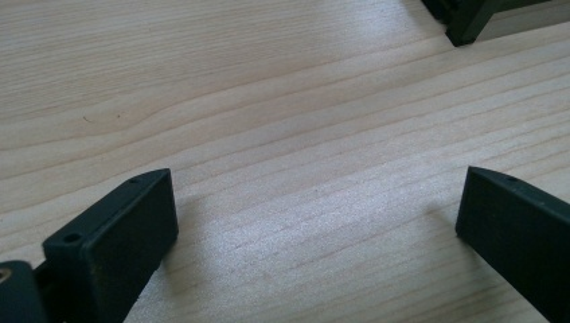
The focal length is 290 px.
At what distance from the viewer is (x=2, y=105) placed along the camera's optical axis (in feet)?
0.36

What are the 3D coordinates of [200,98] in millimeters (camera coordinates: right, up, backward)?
(-33, 25, -114)

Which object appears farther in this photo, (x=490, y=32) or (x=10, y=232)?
(x=490, y=32)

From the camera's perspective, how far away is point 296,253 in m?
0.09

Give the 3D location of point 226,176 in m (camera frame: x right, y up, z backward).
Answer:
(-0.020, -0.005, -0.099)

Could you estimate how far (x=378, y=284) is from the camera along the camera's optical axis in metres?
0.09

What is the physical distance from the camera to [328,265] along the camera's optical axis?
8.7cm

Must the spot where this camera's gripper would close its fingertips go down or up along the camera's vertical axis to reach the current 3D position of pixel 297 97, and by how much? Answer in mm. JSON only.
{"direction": "up", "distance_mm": 33}

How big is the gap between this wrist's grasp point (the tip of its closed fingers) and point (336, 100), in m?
0.03

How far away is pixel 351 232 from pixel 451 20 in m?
0.11

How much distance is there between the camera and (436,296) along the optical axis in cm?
8.4

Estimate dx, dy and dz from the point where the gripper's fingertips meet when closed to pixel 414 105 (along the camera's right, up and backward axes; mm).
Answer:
(42, 30, -2)

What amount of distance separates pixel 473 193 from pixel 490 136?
0.05 meters

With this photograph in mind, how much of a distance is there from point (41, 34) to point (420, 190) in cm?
16.8

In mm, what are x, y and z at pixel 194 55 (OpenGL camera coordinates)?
(-39, 45, -124)

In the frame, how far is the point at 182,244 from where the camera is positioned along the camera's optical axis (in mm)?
88

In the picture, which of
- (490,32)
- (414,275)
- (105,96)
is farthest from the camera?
(490,32)

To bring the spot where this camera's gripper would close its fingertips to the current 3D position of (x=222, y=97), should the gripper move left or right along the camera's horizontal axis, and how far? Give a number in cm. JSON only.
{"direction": "left", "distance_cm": 3.4}

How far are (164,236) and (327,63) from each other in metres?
0.09

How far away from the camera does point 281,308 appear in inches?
3.20

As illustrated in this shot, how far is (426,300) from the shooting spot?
83 mm

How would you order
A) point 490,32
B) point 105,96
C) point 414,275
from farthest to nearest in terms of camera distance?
point 490,32
point 105,96
point 414,275

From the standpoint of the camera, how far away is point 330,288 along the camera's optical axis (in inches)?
3.31

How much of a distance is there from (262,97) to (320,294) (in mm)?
73

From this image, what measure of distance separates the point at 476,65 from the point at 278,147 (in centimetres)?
9.6

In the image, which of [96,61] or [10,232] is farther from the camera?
[96,61]

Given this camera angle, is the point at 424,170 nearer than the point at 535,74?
Yes
